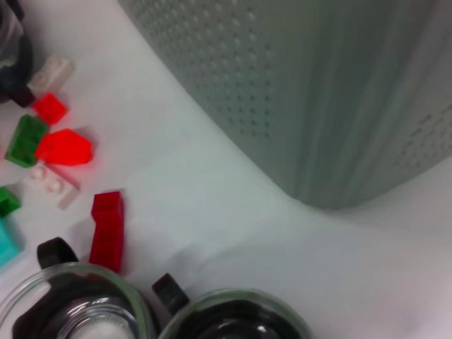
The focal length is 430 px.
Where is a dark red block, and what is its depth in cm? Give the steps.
Position in the image: (107, 229)
Edges: (94, 230), (123, 232)
Size in the image = sqrt((123 - 94)**2 + (232 - 230)**2) = 29 px
Real size ~ 1.7 cm
Distance from the camera = focal length * real size / size in the image = 430 * 1.7 / 29 = 25.2 cm
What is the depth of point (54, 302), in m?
0.225
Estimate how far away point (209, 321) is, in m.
0.213
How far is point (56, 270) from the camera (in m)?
0.216
